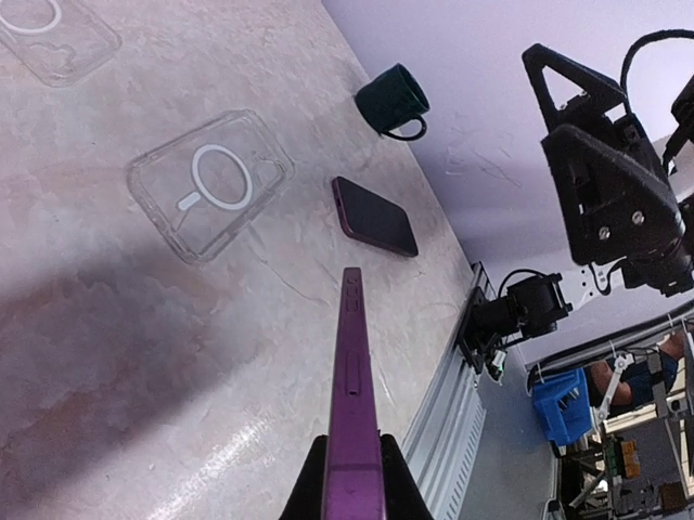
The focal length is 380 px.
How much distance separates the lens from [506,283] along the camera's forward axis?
759 millimetres

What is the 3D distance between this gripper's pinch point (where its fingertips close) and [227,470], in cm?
12.7

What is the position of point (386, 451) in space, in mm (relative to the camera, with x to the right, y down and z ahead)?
(9, 44, 81)

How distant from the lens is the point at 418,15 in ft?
2.14

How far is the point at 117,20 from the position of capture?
22.4 centimetres

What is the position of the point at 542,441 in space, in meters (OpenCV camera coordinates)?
(0.439, 0.408, 0.723)

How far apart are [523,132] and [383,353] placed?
0.54 metres

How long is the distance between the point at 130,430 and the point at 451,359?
1.309ft

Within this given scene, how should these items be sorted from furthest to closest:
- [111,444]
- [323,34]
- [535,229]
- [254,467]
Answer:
[535,229]
[323,34]
[254,467]
[111,444]

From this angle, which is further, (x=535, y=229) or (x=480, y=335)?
(x=535, y=229)

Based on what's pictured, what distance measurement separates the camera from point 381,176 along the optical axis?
20.15 inches

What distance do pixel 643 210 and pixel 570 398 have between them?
2.525 feet

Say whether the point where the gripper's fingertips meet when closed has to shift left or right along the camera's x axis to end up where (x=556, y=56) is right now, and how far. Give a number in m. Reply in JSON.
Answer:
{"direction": "right", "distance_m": 0.130}

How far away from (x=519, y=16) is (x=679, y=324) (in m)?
0.70

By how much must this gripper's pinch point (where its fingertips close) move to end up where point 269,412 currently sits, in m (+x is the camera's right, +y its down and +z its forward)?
(-0.050, 0.043, 0.127)

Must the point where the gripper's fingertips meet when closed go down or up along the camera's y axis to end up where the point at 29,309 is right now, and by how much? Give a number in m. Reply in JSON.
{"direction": "up", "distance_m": 0.029}

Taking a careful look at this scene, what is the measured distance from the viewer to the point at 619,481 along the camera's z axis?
2.60m

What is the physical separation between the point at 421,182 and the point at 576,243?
0.49 meters

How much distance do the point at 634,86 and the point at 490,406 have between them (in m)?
0.63

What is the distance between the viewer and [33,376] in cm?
12.1

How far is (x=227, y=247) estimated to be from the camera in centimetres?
24.7

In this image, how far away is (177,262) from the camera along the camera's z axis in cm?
21.0

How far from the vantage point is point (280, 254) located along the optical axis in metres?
0.29

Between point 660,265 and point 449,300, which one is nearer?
point 660,265

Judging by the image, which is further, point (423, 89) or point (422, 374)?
point (423, 89)

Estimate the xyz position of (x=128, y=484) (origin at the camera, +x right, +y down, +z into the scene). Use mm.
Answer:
(-102, 104, 136)

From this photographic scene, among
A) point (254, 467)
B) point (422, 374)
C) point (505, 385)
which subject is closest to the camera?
point (254, 467)
